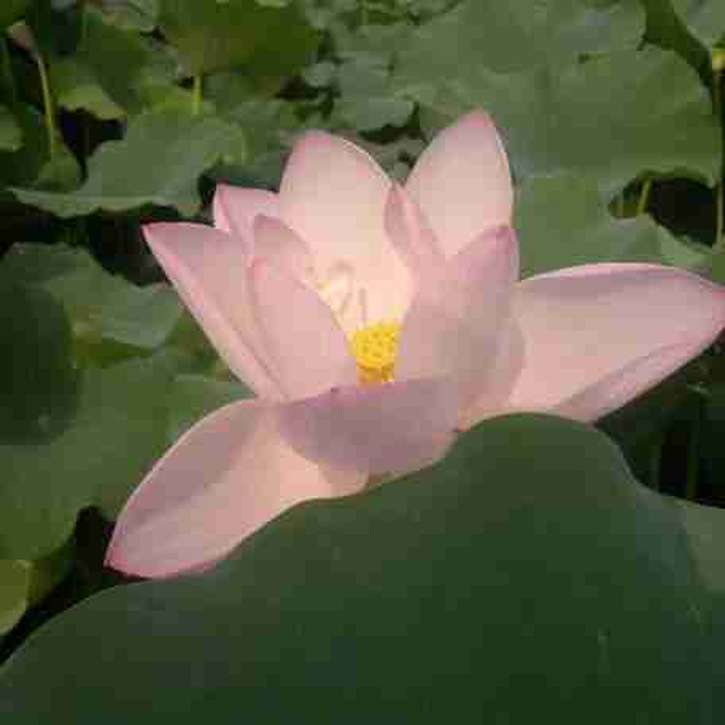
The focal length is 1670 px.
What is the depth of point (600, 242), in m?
0.833
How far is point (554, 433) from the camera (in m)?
0.631
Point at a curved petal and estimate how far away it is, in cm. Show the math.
Position in the image: (215, 493)
Endpoints: (107, 560), (288, 449)
Span in the image = √((288 − 107)² + (560 − 449)²) = 212 px
Actual span ≈ 8.6 cm
Distance from the camera = focal length × actual span ÷ span in the image = 1670 × 8.6 ÷ 212 = 67.7 cm
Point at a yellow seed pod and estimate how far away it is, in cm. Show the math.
Position in the image: (376, 352)
Endpoints: (371, 382), (380, 323)
Span in the image = √((380 − 371)² + (382 − 323)²) = 60 px
Actual span ≈ 2.6 cm
Distance from the camera = focal length × actual span ÷ span in the image = 1670 × 2.6 ÷ 60 = 72.4 cm
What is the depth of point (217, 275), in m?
0.687
